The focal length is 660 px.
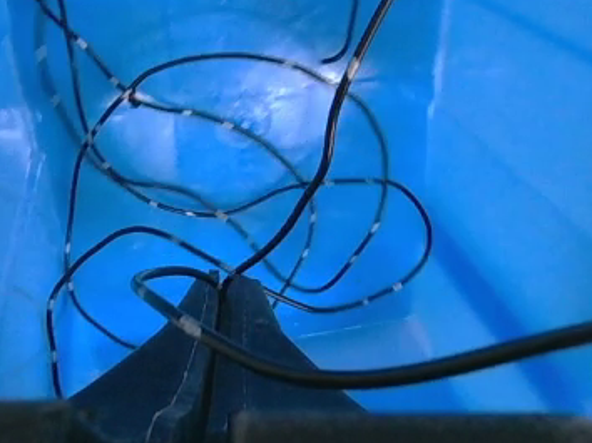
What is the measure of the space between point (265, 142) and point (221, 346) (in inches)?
4.69

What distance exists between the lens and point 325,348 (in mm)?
256

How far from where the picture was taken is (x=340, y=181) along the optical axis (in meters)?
0.224

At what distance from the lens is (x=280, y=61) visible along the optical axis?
0.196 m

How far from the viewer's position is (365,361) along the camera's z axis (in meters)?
0.255

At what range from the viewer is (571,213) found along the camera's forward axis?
0.155m

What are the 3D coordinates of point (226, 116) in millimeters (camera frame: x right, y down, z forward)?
(-22, -32, 201)

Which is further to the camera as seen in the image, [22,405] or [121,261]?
[121,261]

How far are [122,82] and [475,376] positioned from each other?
143mm

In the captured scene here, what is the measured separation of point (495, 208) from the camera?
18.8 centimetres

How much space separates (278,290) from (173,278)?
0.131ft

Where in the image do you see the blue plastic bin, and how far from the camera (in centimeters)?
[557,134], 15.6 centimeters

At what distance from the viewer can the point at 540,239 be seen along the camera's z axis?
0.169 metres

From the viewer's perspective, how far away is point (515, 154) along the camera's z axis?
0.175 m

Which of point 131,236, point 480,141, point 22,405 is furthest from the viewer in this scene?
point 131,236

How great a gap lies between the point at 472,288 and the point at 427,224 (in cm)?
3.4

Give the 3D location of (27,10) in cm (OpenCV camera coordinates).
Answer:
(-7.1, -5.5, 16.7)

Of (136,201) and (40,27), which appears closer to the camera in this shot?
(40,27)
